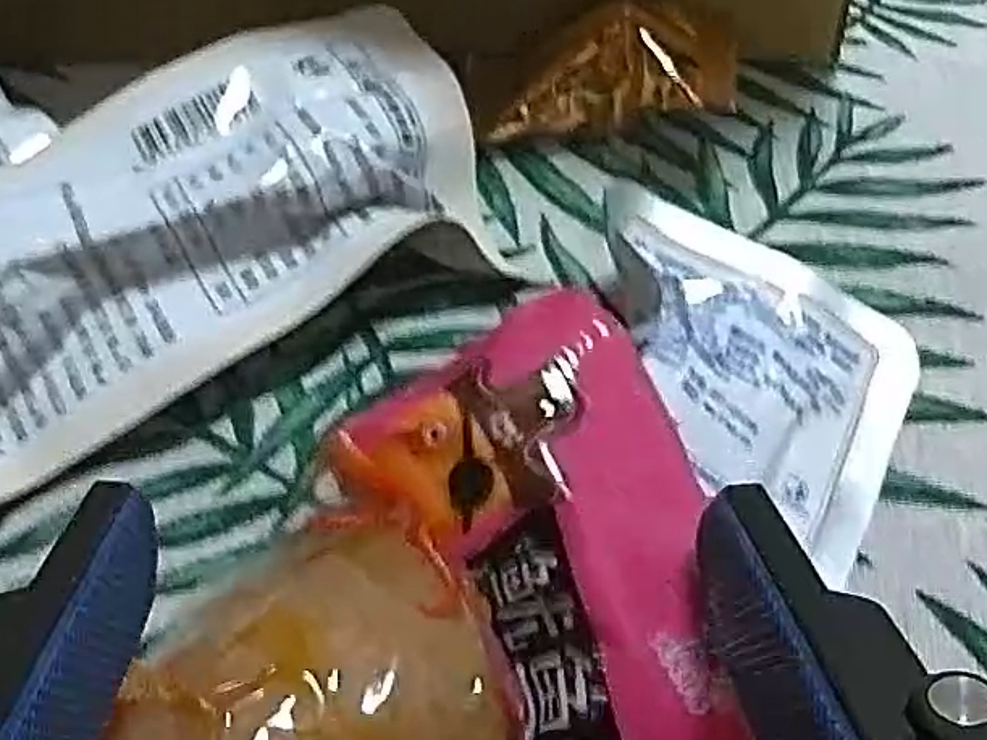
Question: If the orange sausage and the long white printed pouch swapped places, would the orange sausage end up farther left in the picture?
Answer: yes

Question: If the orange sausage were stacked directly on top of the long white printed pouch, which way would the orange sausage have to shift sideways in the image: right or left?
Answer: left

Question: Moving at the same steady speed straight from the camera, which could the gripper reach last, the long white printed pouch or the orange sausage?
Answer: the long white printed pouch

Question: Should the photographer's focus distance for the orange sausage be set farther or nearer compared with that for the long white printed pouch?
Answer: nearer

